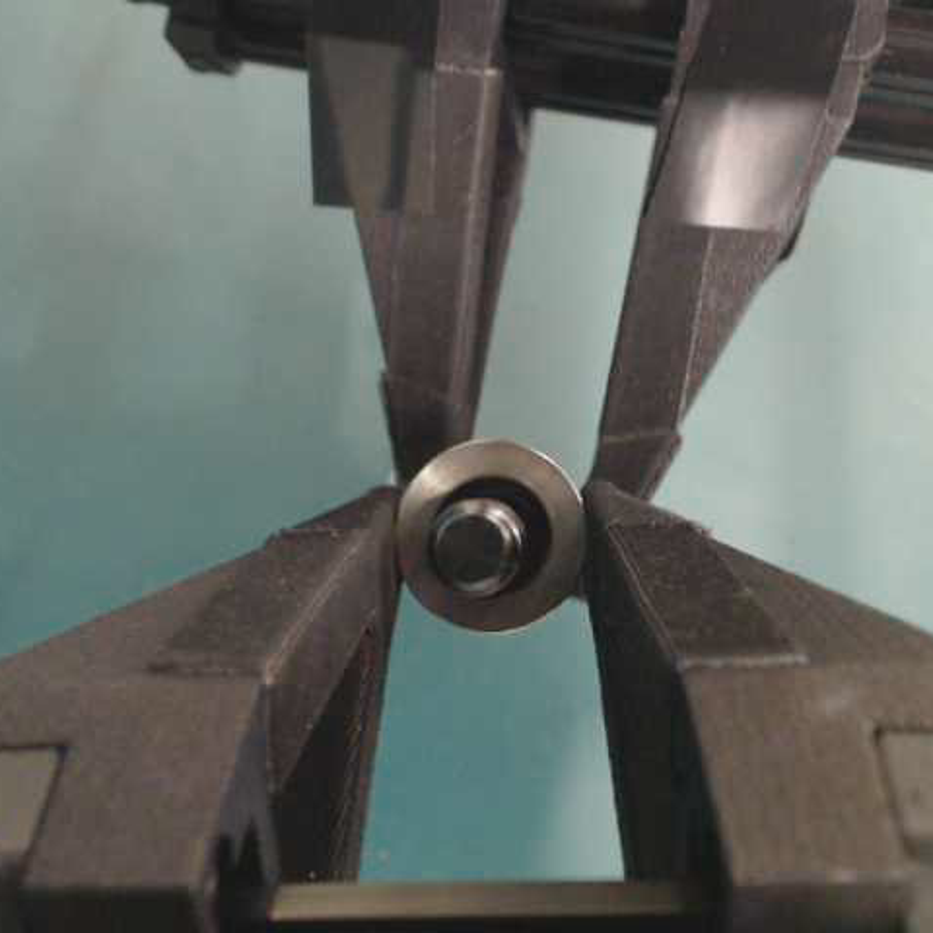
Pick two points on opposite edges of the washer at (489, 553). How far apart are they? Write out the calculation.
Physical span ≈ 2.3 cm
Endpoints: (489, 440), (489, 630)
Span in pixels = 630 - 440 = 190 px
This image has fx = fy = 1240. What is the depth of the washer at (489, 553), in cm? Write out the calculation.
Depth = focal length · physical span / span in pixels = 1240 · 2.3 / 190 = 15.0 cm
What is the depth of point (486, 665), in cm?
23.3
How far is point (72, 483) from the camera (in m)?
0.233
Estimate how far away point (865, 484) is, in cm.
27.3
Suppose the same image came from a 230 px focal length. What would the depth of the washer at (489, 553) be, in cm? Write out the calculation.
Depth = focal length · physical span / span in pixels = 230 · 2.3 / 190 = 2.8 cm
